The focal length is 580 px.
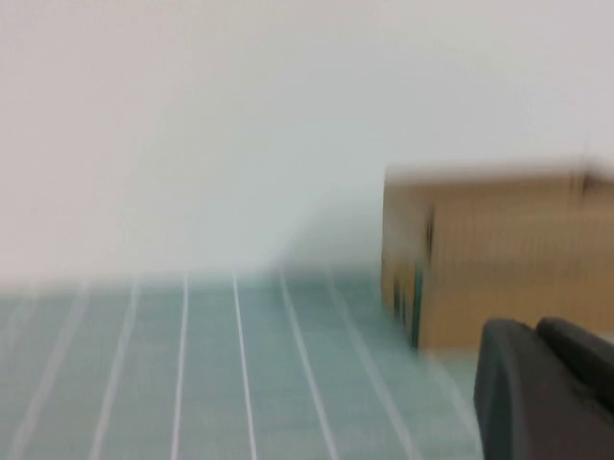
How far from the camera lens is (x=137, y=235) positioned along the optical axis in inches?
23.61

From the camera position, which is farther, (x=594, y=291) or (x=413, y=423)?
(x=594, y=291)

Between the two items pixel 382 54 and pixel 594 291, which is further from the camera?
pixel 382 54

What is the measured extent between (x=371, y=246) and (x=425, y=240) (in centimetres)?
19.9

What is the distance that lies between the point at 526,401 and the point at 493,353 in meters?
0.025

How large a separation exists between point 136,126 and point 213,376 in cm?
25.9

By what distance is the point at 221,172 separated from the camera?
1.929 ft

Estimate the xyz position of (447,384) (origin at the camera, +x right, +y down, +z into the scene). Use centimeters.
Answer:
(10.8, 10.7, 44.1)

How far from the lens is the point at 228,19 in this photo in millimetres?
543

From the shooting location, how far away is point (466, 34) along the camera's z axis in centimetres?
56.9

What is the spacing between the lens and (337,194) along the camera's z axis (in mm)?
607

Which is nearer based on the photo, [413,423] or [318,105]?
[413,423]

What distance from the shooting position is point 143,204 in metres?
0.590

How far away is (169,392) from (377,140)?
319 mm

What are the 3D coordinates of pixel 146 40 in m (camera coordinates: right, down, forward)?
(-0.145, -0.187, 0.542)

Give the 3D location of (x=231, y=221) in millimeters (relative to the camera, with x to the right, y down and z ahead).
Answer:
(-75, -22, 606)

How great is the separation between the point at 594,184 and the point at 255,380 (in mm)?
375

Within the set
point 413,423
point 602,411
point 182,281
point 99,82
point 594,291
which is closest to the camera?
point 602,411

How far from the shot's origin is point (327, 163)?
59.5 cm

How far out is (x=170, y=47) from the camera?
545 millimetres

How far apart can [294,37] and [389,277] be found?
244 millimetres

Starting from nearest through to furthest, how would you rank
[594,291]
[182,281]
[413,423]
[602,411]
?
[602,411], [413,423], [594,291], [182,281]

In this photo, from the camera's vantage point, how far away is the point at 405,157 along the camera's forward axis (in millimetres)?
600
